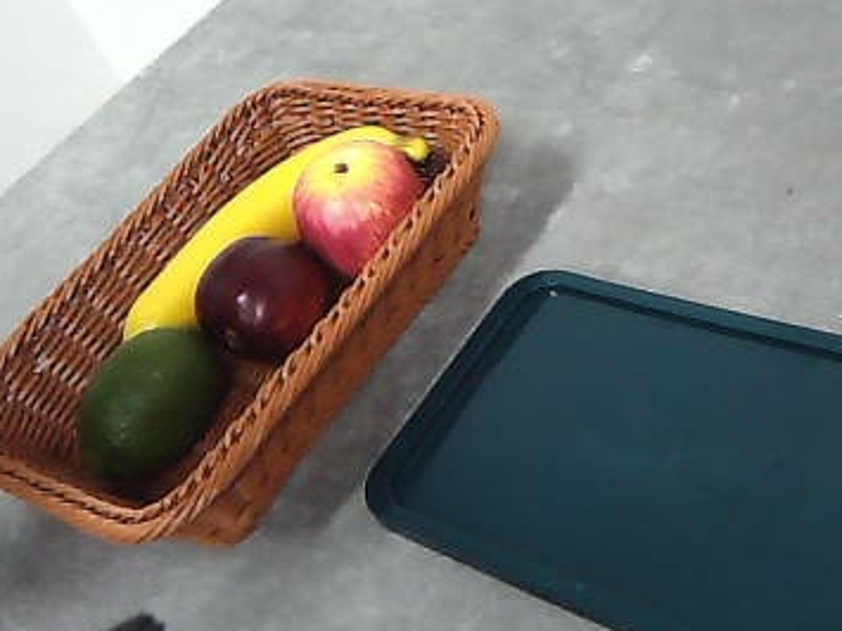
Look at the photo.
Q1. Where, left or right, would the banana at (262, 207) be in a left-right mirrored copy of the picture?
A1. right

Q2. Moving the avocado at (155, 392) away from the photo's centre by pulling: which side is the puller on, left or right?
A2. left

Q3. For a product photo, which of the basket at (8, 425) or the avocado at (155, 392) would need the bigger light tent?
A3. the basket

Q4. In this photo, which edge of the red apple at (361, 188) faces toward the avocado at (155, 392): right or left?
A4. left

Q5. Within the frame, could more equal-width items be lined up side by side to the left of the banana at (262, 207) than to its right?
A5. no

